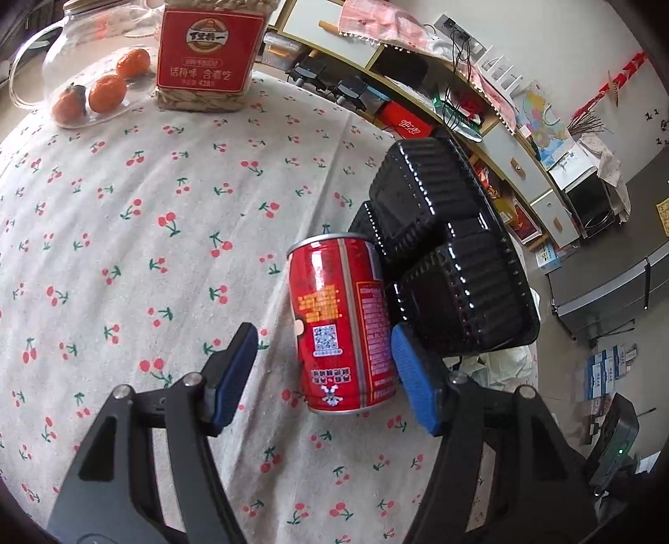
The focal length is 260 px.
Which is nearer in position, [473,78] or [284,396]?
[284,396]

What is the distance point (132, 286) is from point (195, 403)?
0.282 feet

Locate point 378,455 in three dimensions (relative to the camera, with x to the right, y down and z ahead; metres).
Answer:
(0.036, 0.126, 0.131)

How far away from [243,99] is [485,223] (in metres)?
0.217

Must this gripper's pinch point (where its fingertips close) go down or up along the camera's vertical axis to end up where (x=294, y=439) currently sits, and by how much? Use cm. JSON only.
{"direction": "down", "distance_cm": 6.2}

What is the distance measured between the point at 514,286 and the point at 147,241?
0.605 feet

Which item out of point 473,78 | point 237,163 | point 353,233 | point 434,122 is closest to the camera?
point 353,233

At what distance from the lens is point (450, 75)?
75.3 cm

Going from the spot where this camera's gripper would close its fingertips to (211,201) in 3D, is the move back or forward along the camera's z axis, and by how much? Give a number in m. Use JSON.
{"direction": "forward", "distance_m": 0.022}

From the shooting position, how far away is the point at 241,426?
10.8 centimetres

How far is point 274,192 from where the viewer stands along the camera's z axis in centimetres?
17.5

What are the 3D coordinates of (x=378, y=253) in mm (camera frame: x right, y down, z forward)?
(28, -5, 133)

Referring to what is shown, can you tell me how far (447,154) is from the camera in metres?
0.103

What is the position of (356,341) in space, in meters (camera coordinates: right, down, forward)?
(0.014, 0.033, 0.106)

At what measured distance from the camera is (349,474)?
0.119 meters

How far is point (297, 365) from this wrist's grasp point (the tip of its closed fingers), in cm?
2.7

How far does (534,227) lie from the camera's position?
110.5 cm

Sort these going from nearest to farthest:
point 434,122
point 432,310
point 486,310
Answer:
point 486,310 → point 432,310 → point 434,122

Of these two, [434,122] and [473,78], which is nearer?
[473,78]

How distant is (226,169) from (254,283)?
0.087m

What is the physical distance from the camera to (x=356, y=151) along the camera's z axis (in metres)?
0.239

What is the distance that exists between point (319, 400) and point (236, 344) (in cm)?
4.6

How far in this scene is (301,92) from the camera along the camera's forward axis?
0.247 metres

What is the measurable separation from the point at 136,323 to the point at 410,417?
0.184m

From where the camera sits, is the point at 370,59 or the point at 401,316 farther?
the point at 370,59

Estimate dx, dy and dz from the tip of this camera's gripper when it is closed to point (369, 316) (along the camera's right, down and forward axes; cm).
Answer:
(2.1, -1.1, -2.0)

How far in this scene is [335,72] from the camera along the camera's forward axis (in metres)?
0.814
